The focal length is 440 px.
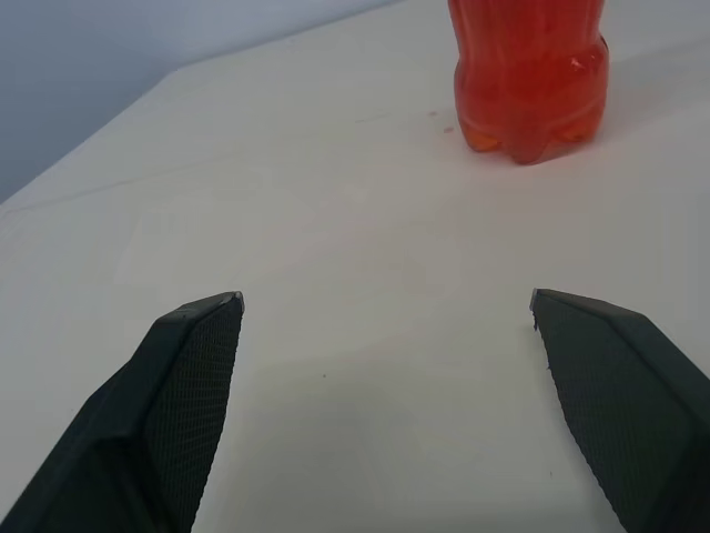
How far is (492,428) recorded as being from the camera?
0.325 ft

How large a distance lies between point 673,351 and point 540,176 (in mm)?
123

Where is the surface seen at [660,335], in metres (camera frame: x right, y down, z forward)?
(0.049, 0.011, 0.070)

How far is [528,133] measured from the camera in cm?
17.6

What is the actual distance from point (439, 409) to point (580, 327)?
40mm

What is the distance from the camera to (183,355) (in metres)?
0.069

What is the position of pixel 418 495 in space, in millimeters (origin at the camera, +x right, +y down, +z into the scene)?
(14, 49, 93)

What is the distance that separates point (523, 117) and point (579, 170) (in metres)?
0.031

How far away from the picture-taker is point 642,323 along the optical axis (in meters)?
0.073

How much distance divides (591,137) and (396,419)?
5.88 inches

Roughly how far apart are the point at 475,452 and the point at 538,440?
14mm

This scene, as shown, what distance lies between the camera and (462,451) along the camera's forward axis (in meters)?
0.098

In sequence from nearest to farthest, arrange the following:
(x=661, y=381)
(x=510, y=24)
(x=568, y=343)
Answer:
1. (x=661, y=381)
2. (x=568, y=343)
3. (x=510, y=24)

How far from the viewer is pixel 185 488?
0.226 ft

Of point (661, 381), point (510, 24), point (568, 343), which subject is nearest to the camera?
point (661, 381)

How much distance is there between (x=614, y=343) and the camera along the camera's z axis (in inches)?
2.84

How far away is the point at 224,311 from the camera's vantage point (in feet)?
0.298

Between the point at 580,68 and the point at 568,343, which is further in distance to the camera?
the point at 580,68

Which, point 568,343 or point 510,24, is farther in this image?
point 510,24

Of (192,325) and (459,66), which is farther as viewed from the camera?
(459,66)

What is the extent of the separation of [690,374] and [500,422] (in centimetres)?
4.4

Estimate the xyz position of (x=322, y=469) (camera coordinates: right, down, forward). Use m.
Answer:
(-0.007, 0.044, 0.095)

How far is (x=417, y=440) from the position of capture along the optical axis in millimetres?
102
